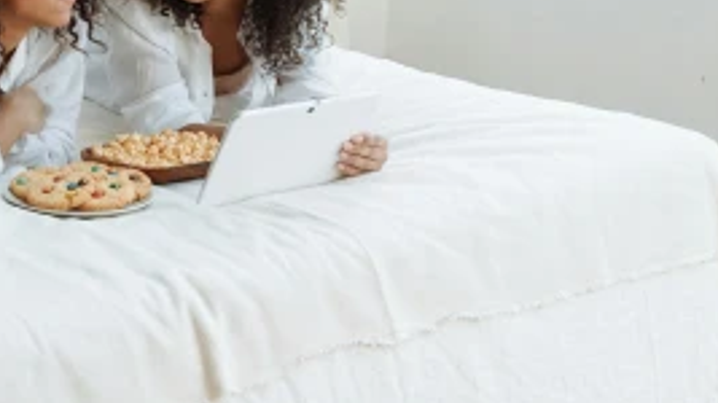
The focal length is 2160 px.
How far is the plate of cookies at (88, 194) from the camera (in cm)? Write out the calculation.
Opposite edges: (6, 190), (152, 190)
Physical size ≈ 18.4 cm
Size in pixels = 152 − 6 = 146 px
Depth = focal length × physical size ÷ size in pixels = 2160 × 18.4 ÷ 146 = 272.2 cm
